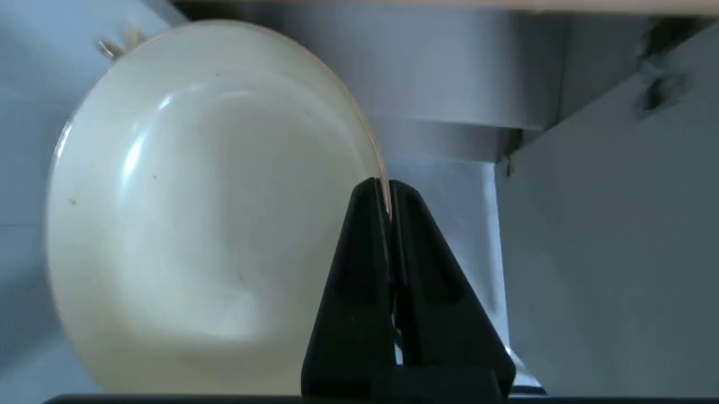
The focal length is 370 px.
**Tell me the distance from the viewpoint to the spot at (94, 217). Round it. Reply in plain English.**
The spot at (94, 217) appears at a camera distance of 17 cm.

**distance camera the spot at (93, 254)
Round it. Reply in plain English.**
Along the camera's viewing axis, the spot at (93, 254) is 16 cm out.

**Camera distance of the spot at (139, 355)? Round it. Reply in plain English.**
The camera is separated from the spot at (139, 355) by 16 cm.

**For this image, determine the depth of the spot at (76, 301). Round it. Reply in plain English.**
Along the camera's viewing axis, the spot at (76, 301) is 16 cm out.

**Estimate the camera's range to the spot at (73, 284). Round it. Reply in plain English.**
The spot at (73, 284) lies at roughly 16 cm from the camera.

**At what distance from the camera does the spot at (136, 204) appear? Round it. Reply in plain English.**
From the viewpoint of this photo, the spot at (136, 204) is 17 cm away.

